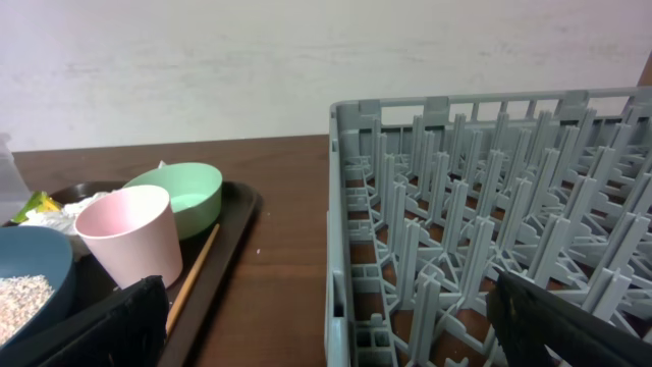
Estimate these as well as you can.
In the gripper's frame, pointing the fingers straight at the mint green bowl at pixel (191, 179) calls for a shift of 17.6 centimeters to the left and 10.7 centimeters down.
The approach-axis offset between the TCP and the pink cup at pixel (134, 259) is 14.6 centimeters.
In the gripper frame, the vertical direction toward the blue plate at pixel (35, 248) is down.
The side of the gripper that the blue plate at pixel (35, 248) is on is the left.
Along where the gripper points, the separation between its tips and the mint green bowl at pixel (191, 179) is 32.4 centimeters.
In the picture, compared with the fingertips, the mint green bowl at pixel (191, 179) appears higher.
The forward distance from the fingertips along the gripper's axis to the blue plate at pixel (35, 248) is 19.6 centimeters.
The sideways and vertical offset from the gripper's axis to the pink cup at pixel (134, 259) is 15.5 centimeters to the left and 9.8 centimeters down.
